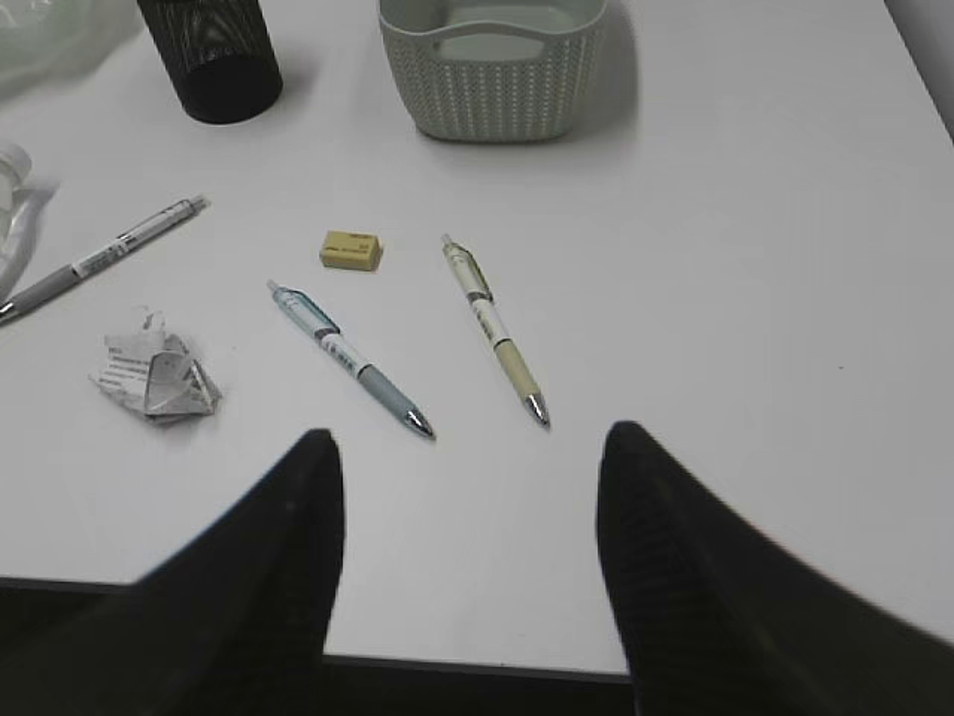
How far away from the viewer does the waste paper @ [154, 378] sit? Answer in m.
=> The waste paper @ [154, 378] sits about 0.373 m away.
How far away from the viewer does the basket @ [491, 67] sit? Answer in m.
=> The basket @ [491, 67] sits about 0.450 m away.
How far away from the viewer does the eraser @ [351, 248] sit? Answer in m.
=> The eraser @ [351, 248] sits about 0.445 m away.
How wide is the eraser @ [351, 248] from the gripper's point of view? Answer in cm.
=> 2.2 cm or so.
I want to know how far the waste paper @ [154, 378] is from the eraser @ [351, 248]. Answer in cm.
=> Best guess: 13.5 cm.
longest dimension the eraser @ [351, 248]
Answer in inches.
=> close to 1.5 in
